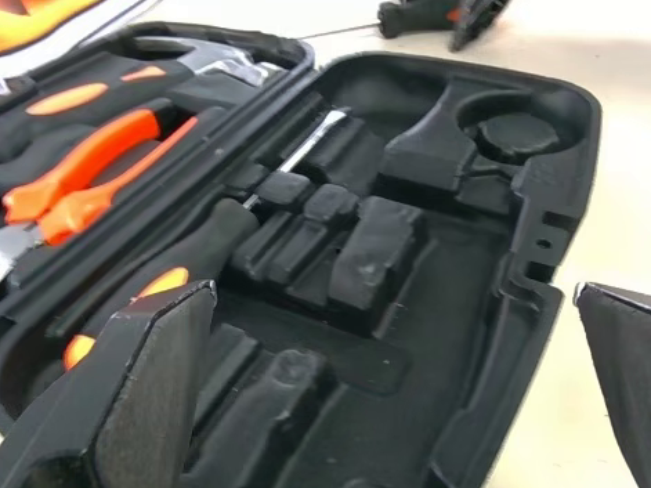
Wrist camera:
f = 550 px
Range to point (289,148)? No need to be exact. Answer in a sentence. Seen from the camera, point (289,148) lies at a depth of 10 inches.
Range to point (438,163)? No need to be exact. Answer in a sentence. Seen from the camera, point (438,163) lies at a depth of 9 inches.
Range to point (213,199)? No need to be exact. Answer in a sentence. Seen from the camera, point (213,199) lies at a depth of 9 inches.
